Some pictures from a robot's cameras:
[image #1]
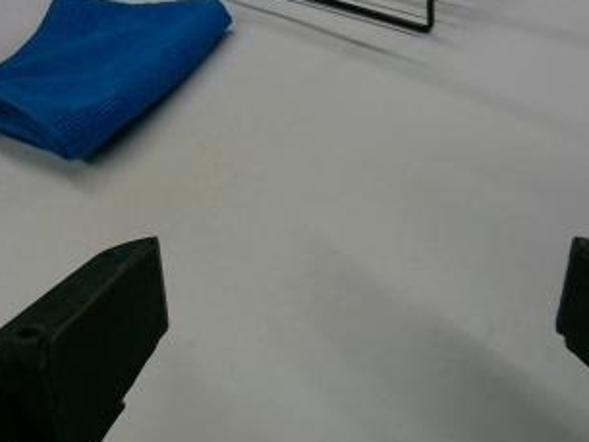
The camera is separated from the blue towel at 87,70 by 28 cm.
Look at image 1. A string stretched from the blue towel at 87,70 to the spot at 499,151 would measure 26 cm.
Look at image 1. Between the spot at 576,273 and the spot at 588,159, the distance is 11 cm.
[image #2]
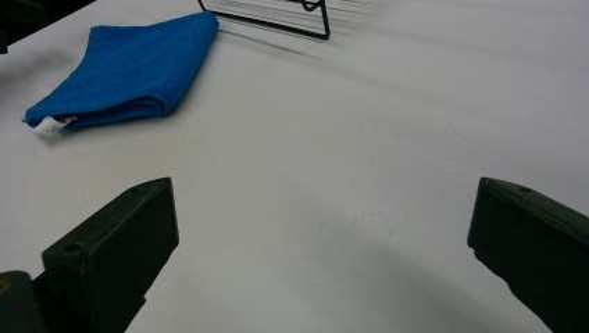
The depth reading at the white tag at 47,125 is 25 cm.
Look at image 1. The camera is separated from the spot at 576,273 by 8 cm.
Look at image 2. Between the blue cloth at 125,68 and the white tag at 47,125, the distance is 9 cm.
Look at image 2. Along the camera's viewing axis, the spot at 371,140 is 19 cm out.
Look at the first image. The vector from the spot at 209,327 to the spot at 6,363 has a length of 10 cm.
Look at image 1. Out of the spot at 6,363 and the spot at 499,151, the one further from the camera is the spot at 499,151.
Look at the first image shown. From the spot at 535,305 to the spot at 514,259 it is 2 cm.
